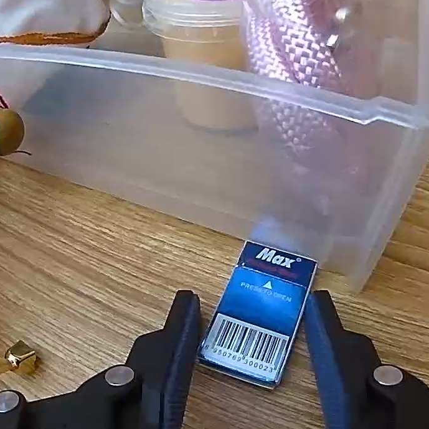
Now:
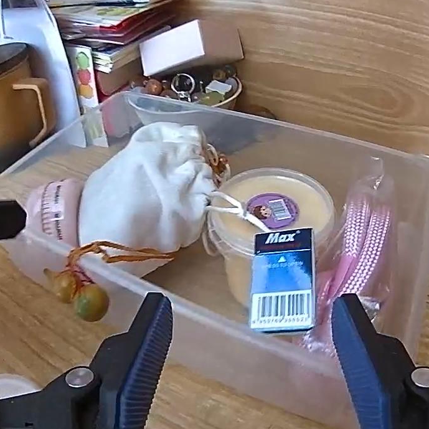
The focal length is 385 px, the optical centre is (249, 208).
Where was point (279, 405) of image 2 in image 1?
[245, 236]
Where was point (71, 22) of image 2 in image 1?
out of view
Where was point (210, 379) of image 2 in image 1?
[152, 213]
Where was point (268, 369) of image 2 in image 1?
[212, 142]
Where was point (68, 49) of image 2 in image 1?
out of view
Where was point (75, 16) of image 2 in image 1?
out of view
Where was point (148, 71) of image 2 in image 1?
out of view
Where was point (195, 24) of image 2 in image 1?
out of view
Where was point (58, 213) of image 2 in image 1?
out of view
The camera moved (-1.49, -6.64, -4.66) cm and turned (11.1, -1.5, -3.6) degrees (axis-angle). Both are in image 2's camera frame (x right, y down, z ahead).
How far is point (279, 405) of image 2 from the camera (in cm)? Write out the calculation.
Match in image 1: (245, 236)
Lens distortion: too large to triangulate
Depth by eye ≈ 18.4 cm
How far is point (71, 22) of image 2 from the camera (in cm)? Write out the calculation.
Match in image 1: out of view, so can't triangulate
Depth by eye ≈ 29.7 cm
